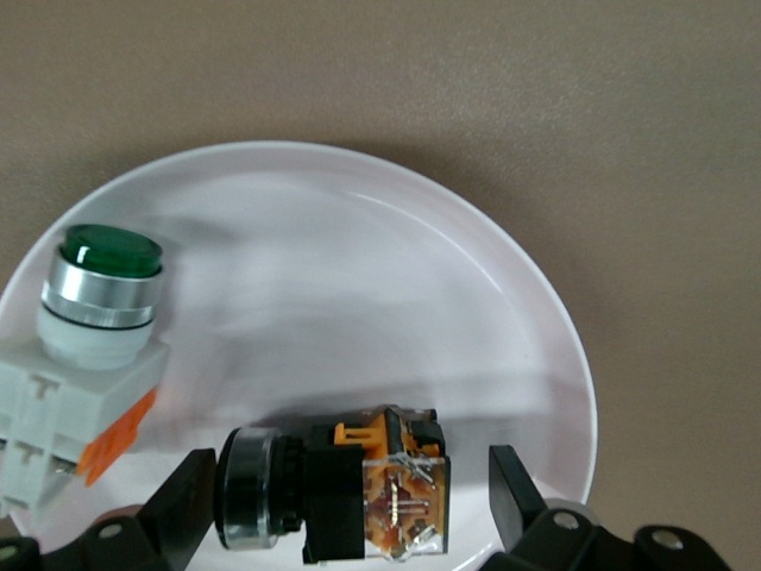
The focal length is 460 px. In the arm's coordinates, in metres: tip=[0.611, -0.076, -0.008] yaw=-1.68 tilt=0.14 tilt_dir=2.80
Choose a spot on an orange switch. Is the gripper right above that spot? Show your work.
Orange switch: at (339, 500)
Where the gripper would land: (352, 454)
Gap right in the picture ~ -0.001 m
Gap up in the picture ~ 0.007 m (measured in the arm's xy plane; from this camera angle, the point appears below the landing spot)
Picture right, in the arm's axes = (cos(yaw), sin(yaw)) = (cos(-1.68), sin(-1.68)) = (-0.109, -0.994)
Picture up, in the arm's axes = (-sin(yaw), cos(yaw)) = (0.994, -0.109)
Move = gap right * picture right + gap up * picture up = -0.001 * (-0.109, -0.994) + 0.007 * (0.994, -0.109) = (0.007, 0.000) m
Target = tip + move = (0.611, -0.076) + (0.007, 0.000) = (0.618, -0.076) m
Length of the move = sqrt(0.007**2 + 0.000**2) = 0.007 m
Lined up (within 0.02 m)? 0.007 < 0.02, so yes
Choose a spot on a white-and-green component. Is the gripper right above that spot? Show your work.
White-and-green component: at (89, 357)
Where the gripper would land: (352, 454)
Gap right in the picture ~ -0.065 m
Gap up in the picture ~ 0.051 m
Picture right, in the arm's axes = (cos(yaw), sin(yaw)) = (cos(-1.68), sin(-1.68)) = (-0.109, -0.994)
Picture up, in the arm's axes = (-sin(yaw), cos(yaw)) = (0.994, -0.109)
Move = gap right * picture right + gap up * picture up = -0.065 * (-0.109, -0.994) + 0.051 * (0.994, -0.109) = (0.058, 0.059) m
Target = tip + move = (0.611, -0.076) + (0.058, 0.059) = (0.669, -0.017) m
Length of the move = sqrt(0.058**2 + 0.059**2) = 0.083 m
Lined up (within 0.02 m)? 0.083 >= 0.02, so no
